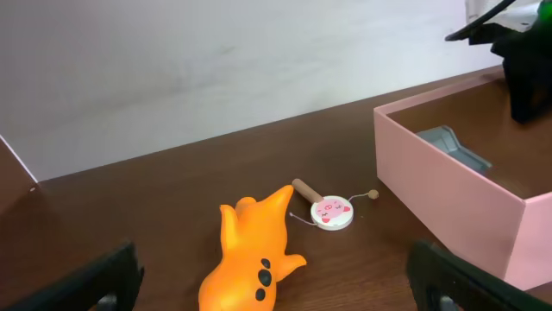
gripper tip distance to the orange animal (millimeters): 135
